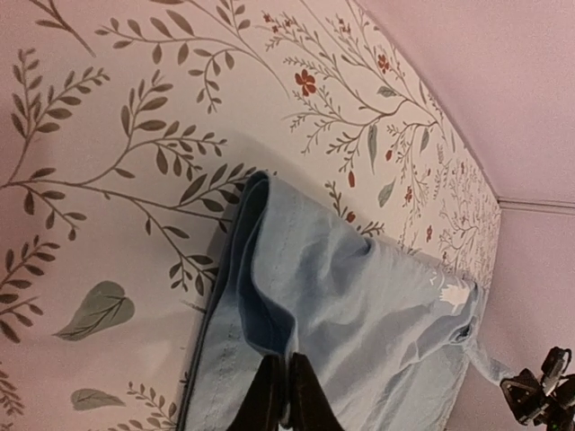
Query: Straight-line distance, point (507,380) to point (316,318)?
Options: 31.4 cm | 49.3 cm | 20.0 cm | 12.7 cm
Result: 49.3 cm
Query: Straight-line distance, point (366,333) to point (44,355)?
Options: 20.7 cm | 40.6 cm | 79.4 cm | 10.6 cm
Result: 20.7 cm
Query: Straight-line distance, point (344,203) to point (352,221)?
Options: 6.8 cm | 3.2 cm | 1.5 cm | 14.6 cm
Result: 1.5 cm
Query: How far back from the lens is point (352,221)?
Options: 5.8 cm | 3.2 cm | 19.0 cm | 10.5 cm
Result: 19.0 cm
